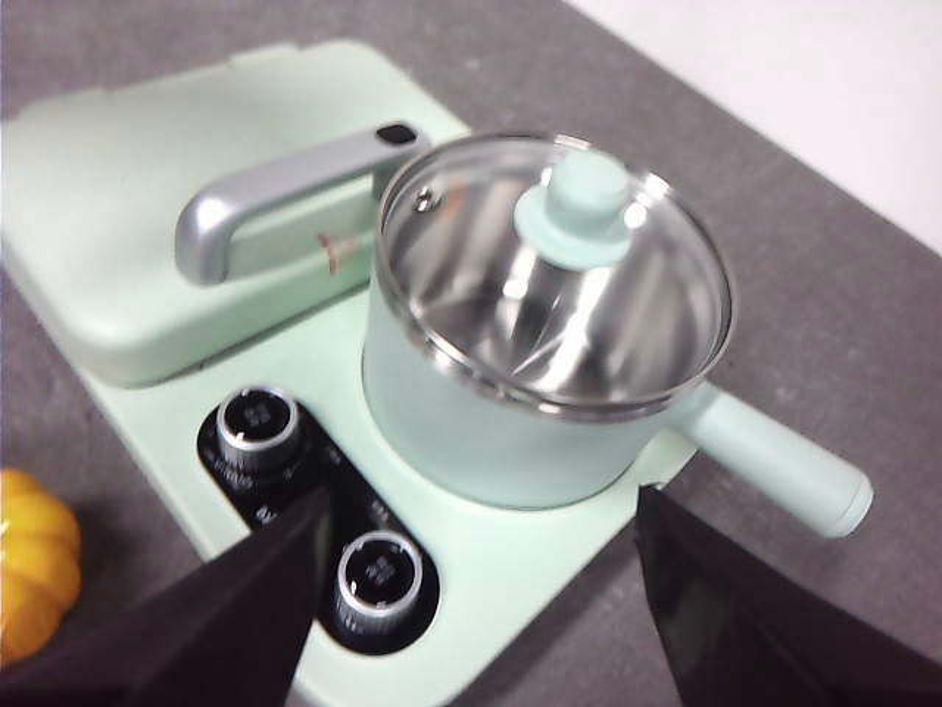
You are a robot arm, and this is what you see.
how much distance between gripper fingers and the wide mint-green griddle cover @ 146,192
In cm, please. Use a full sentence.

The straight-line distance between the gripper tips and the wide mint-green griddle cover @ 146,192 is 28.7 cm.

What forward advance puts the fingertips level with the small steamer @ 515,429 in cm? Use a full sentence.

Counting only the direction the gripper points, the small steamer @ 515,429 is ahead of the jaw tips by 12.1 cm.

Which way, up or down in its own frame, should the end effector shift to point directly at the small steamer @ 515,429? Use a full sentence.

To aim directly at the small steamer @ 515,429, the end effector must shift, in its own frame, down.

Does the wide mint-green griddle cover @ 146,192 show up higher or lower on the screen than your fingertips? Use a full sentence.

The wide mint-green griddle cover @ 146,192 is higher in the image.

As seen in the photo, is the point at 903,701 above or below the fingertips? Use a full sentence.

In the photo, the point at 903,701 is below the fingertips.

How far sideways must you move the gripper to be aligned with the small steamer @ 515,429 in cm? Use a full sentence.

In the left-right direction, the small steamer @ 515,429 is displaced from the claw by 1.2 cm right.

